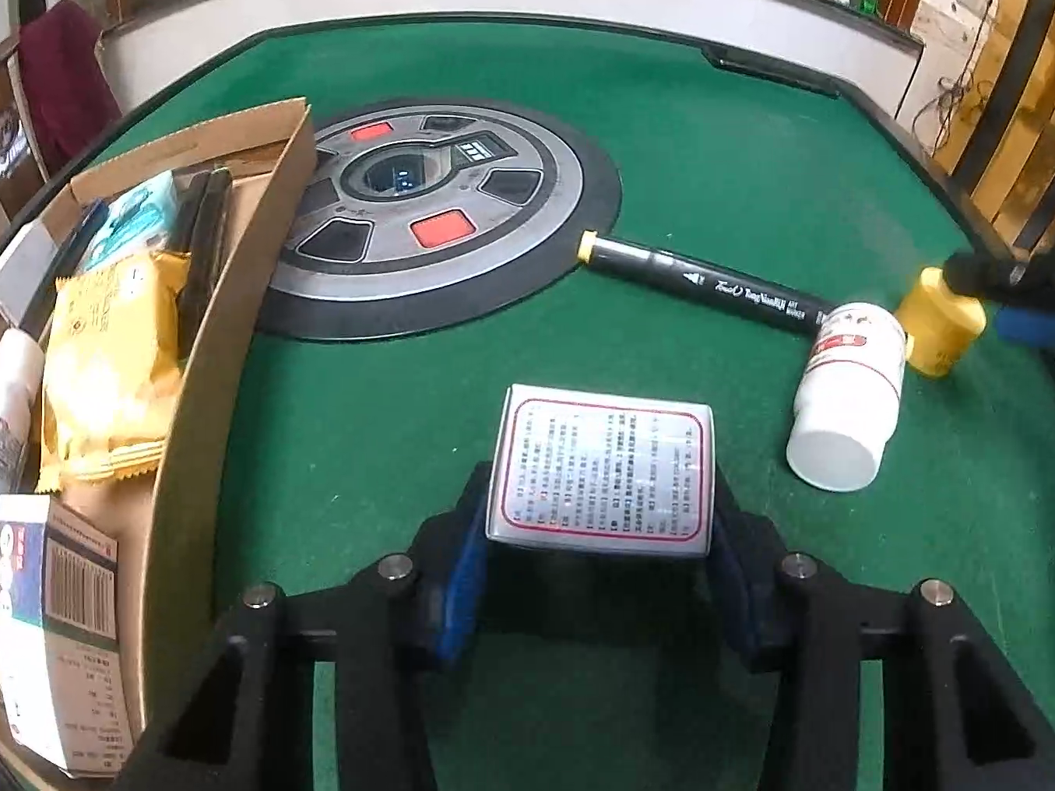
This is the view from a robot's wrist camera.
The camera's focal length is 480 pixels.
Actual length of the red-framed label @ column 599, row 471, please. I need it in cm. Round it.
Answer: 4 cm
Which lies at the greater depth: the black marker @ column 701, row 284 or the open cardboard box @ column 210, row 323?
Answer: The black marker
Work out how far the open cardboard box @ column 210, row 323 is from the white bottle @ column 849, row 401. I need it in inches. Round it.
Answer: 7 in
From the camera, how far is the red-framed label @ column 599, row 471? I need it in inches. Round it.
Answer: 4 in
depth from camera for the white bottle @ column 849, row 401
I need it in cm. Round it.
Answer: 13 cm
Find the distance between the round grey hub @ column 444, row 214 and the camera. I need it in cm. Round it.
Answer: 20 cm
